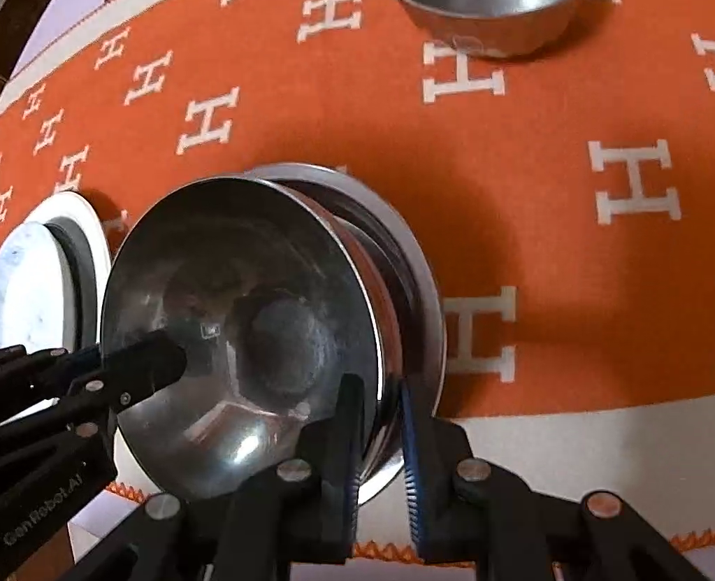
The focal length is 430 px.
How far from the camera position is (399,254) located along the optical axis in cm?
15.4

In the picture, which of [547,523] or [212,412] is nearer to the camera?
[547,523]

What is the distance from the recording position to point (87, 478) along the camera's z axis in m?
0.097

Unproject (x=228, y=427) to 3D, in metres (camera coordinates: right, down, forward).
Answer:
(-0.053, 0.056, 0.164)

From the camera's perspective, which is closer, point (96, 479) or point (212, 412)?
point (96, 479)

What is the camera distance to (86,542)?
10.05 inches

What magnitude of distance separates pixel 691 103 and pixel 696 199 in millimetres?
61

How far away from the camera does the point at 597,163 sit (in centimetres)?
18.2

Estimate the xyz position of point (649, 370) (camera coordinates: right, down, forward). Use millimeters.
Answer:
(133, 38, 160)

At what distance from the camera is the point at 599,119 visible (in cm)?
18.4

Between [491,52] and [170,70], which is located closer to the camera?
[491,52]

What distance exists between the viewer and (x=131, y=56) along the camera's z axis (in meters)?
0.332

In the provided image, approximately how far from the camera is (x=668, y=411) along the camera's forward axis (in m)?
0.153

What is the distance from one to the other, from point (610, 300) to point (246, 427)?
169mm

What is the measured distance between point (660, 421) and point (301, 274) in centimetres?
17.4

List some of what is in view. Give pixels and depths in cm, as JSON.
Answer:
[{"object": "bowl", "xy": [237, 324], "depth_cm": 17.8}, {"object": "plate", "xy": [419, 283], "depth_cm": 15.1}, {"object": "table", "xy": [622, 444], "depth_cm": 15.9}]

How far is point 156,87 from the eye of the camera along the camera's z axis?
0.303 metres

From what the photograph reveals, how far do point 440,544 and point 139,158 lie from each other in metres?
0.325
